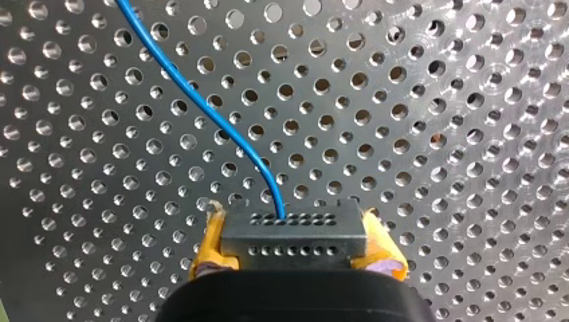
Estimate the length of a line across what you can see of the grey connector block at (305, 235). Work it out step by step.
Actual size: about 4.4 cm
Edges: (221, 239), (363, 233)
Size in pixels = sqrt((363 - 221)^2 + (239 - 233)^2) = 142 px
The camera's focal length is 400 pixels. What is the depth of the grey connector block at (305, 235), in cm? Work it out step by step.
Depth = focal length * actual size / size in pixels = 400 * 4.4 / 142 = 12.4 cm
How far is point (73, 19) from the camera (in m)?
0.212
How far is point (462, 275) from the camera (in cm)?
26.0
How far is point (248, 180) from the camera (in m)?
0.244
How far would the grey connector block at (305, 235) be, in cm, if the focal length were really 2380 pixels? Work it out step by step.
Depth = focal length * actual size / size in pixels = 2380 * 4.4 / 142 = 73.7 cm
